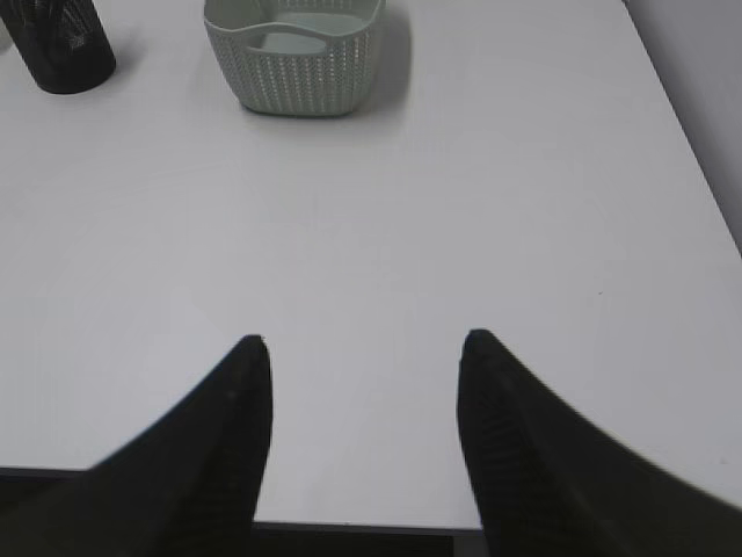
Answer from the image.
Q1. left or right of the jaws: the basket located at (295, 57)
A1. Going by the photo, left.

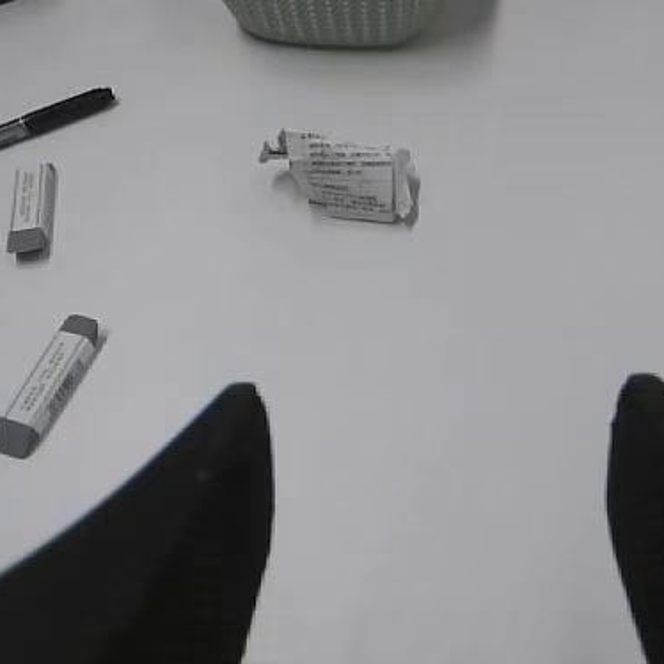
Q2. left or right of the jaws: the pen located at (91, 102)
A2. Going by the photo, left.

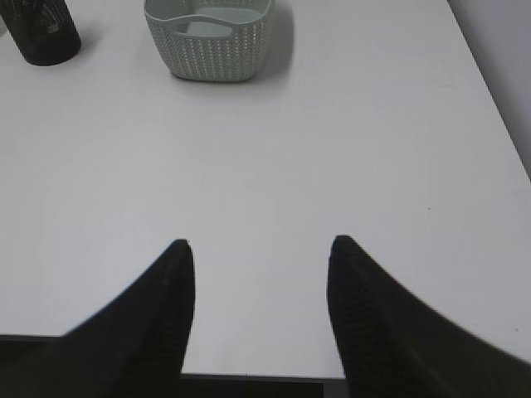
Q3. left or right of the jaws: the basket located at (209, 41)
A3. Going by the photo, left.

